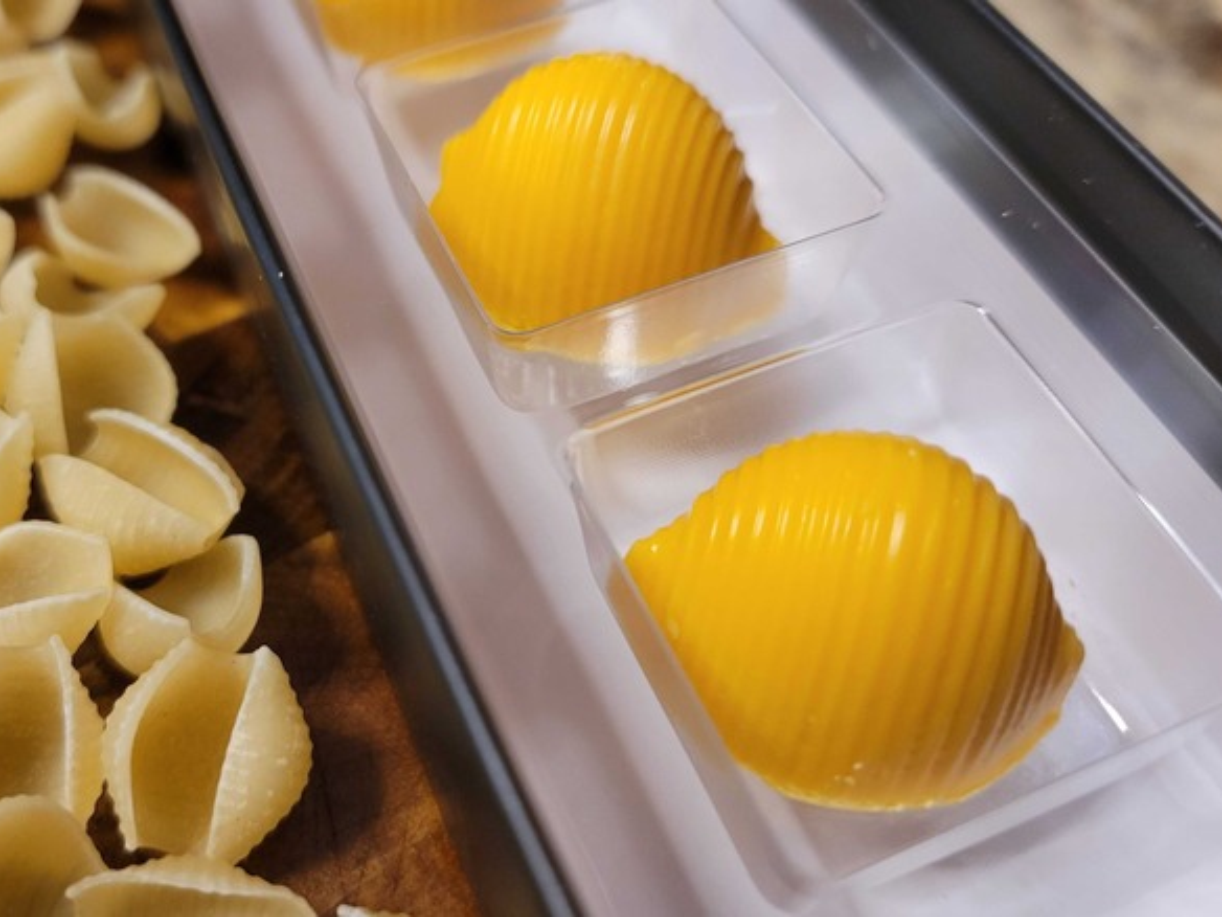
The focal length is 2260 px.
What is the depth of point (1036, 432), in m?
0.183
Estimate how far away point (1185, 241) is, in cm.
18.1
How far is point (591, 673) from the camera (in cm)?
17.6
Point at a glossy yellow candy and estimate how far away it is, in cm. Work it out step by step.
Location: (863, 622)
Edge pixels: (670, 526), (1055, 719)
Apparent size = √((1055 - 670)² + (719 - 526)²) = 431 px
Actual size ≈ 3.1 cm
Depth = focal length · actual size / apparent size = 2260 · 3.1 / 431 = 16.3 cm
